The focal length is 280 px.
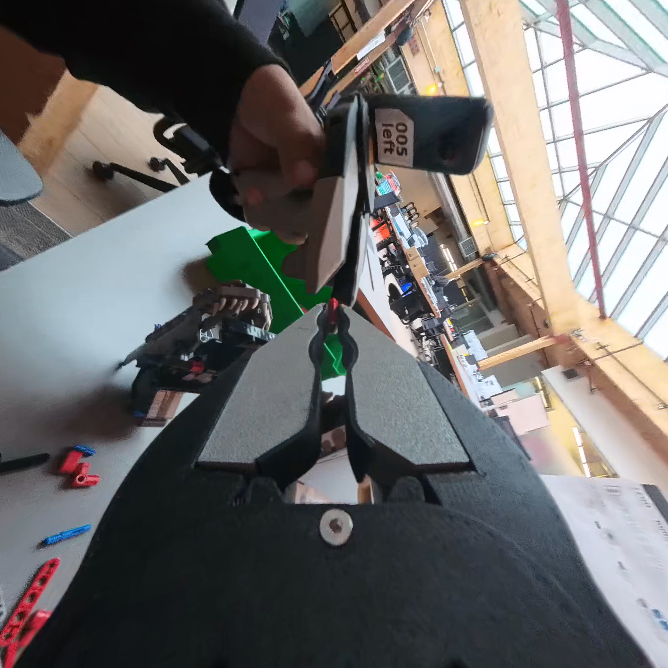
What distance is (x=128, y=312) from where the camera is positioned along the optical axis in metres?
0.307

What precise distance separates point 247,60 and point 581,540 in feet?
2.066

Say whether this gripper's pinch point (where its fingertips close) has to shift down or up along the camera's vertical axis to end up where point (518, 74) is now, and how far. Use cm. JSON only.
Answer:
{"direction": "up", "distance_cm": 361.5}

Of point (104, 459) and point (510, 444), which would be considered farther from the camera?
point (104, 459)

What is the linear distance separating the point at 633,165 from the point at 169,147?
7158 mm

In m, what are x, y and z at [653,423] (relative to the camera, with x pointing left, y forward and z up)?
(-4.935, 4.324, -1.382)

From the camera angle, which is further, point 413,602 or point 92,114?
point 92,114

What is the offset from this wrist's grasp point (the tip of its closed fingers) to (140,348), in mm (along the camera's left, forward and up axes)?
(180, 108, -28)

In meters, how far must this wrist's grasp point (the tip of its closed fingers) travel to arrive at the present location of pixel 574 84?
6.036

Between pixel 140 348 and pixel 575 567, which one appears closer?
pixel 575 567

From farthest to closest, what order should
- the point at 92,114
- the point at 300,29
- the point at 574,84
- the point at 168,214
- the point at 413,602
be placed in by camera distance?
the point at 300,29 > the point at 574,84 > the point at 92,114 > the point at 168,214 > the point at 413,602

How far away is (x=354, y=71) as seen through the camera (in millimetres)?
4866

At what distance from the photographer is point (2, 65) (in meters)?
0.640

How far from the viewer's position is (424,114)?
0.191 m

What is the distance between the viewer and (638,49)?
12.614ft

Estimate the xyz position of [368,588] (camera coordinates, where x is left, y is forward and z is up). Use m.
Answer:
(-0.005, 0.043, -0.039)

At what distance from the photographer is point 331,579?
44 mm

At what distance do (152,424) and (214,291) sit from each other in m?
0.150

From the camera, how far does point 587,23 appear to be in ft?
13.512

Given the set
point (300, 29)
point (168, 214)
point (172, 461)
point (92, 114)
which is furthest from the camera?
point (300, 29)

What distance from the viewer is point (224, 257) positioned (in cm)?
42.6

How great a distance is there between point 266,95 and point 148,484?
226 mm

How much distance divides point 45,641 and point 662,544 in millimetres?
649

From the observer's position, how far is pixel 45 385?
22.4cm

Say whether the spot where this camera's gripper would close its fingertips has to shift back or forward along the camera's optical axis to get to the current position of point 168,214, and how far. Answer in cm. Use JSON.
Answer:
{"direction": "forward", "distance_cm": 27.1}

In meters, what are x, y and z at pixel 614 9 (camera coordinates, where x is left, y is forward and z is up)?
(-3.856, 3.846, 4.457)

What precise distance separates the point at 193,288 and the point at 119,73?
0.773ft
